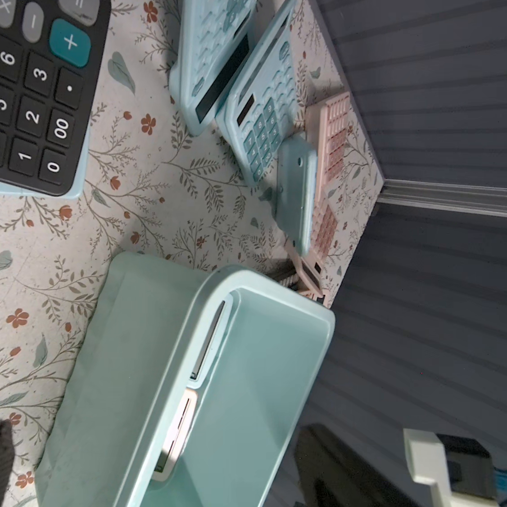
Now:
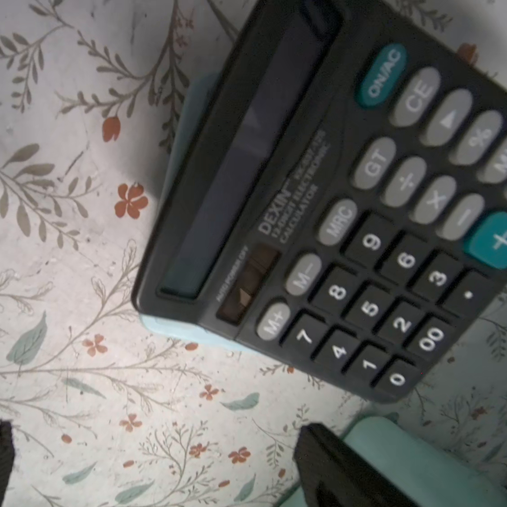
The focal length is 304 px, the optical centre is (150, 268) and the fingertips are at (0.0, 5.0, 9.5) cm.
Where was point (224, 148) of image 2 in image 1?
out of view
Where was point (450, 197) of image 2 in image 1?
[15, 3]
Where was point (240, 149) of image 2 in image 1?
out of view
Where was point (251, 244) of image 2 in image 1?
out of view
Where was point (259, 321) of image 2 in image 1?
out of view
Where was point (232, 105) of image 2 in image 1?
out of view
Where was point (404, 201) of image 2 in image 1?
out of view
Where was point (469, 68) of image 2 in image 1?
out of view
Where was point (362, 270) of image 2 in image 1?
out of view
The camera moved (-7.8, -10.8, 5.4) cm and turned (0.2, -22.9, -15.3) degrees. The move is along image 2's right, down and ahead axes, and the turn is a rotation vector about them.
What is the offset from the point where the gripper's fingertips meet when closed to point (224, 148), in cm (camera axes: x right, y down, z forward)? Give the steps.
Same point in image 1: out of view, so can't triangulate
Depth by eye ≈ 9.6 cm
Right of the camera ≈ 2.3 cm
Down from the camera ≈ -3.5 cm
Offset = (right, down, depth) - fingertips = (2.3, -3.5, 9.6) - (0.0, 5.0, 9.5) = (2.3, -8.5, 0.1) cm
Between the fingers? no
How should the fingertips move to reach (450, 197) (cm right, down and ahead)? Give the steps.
Same point in image 1: (15, 3)
Lens distortion: small
With the camera's turn undone = (15, 3) rotated by (-0.2, 22.9, 15.3) degrees = (212, 8)
Shift in x = 212 - 450 = -238 px
Pixels from centre = 212 - 150 = 62 px
Depth = (focal length · move right - pixels from centre · move ahead) / shift = (304 · (-7.8) - 62 · 5.4) / (-238) = (-2371.2 - 334.8) / (-238) = -2706 / (-238) = 11.4 cm
Right of the camera = (x - centre x) · depth / focal length = (450 - 150) · 11.4 / 304 = 11.2 cm
Down from the camera = (y - centre y) · depth / focal length = (197 - 268) · 11.4 / 304 = -2.7 cm
Offset = (right, down, depth) - fingertips = (11.2, -2.7, 11.4) - (0.0, 5.0, 9.5) = (11.2, -7.7, 1.9) cm
Between the fingers? no
